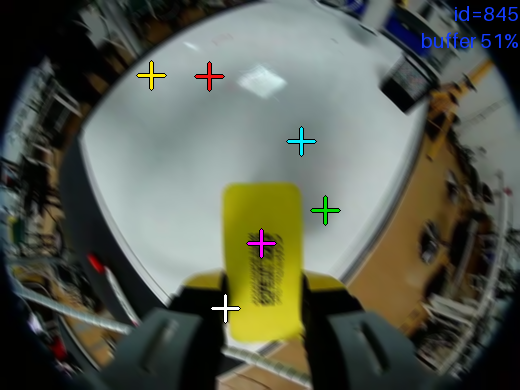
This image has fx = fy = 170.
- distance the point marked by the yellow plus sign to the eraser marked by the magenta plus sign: 0.38m
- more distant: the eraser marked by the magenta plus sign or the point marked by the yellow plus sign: The point marked by the yellow plus sign
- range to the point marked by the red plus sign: 0.22m
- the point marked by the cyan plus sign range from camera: 0.20m
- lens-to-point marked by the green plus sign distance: 0.19m
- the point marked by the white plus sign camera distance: 0.08m
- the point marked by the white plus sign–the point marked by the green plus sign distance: 0.15m
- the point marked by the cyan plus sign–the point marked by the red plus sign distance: 0.18m
